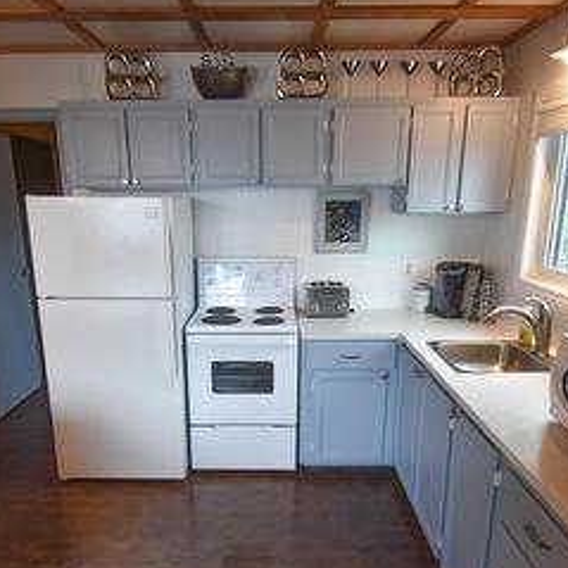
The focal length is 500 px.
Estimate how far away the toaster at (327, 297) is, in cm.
309.6
